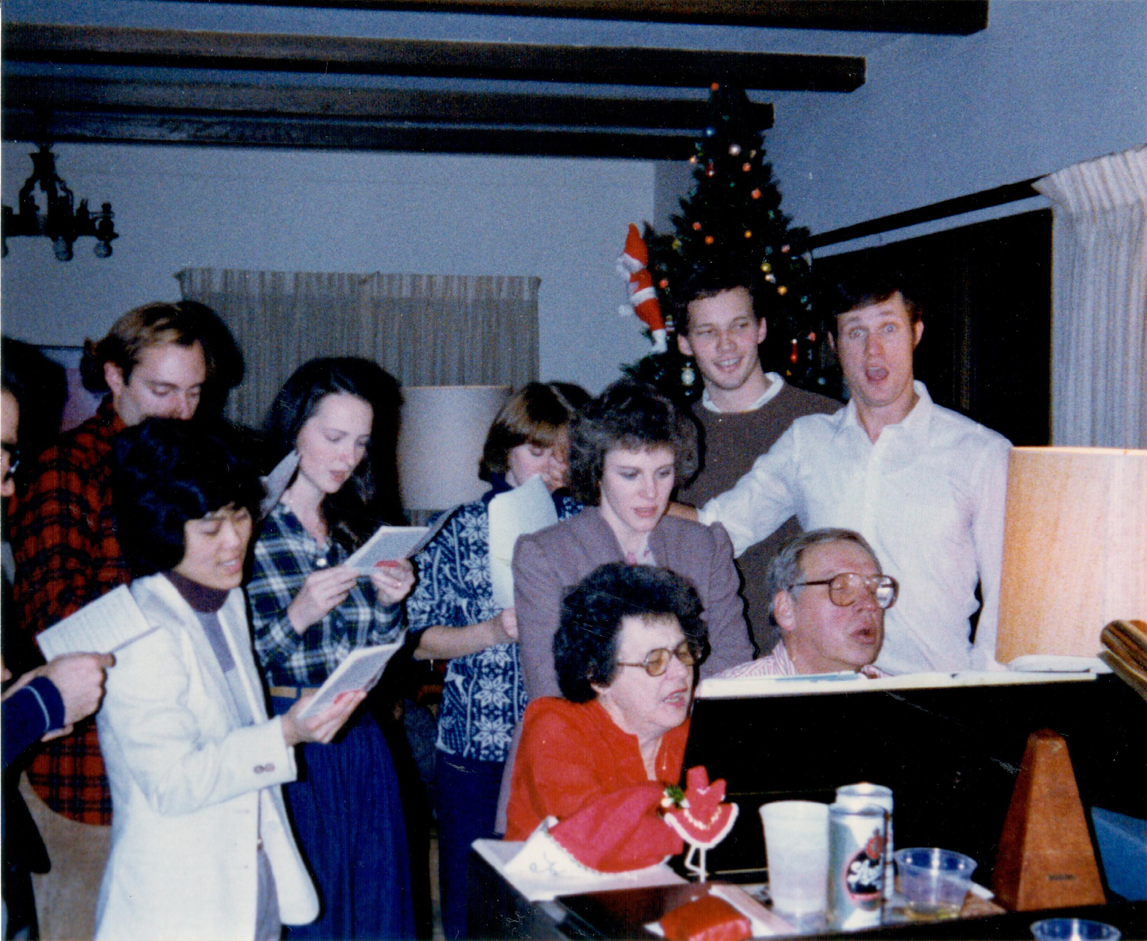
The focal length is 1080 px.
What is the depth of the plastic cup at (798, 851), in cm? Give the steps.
Endpoints: (794, 800), (794, 915)
Actual size ≈ 15.3 cm
Apparent size = 915 - 800 = 115 px
Distance from the camera = focal length · actual size / apparent size = 1080 · 15.3 / 115 = 143.7 cm
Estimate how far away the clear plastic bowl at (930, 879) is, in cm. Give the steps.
Endpoints: (896, 866), (976, 866)
Actual size ≈ 10.9 cm
Apparent size = 976 - 896 = 80 px
Distance from the camera = focal length · actual size / apparent size = 1080 · 10.9 / 80 = 147.2 cm
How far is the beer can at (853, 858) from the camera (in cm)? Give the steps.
Endpoints: (859, 807), (856, 928)
Actual size ≈ 15.9 cm
Apparent size = √((859 - 856)² + (928 - 807)²) = 121 px
Distance from the camera = focal length · actual size / apparent size = 1080 · 15.9 / 121 = 141.9 cm
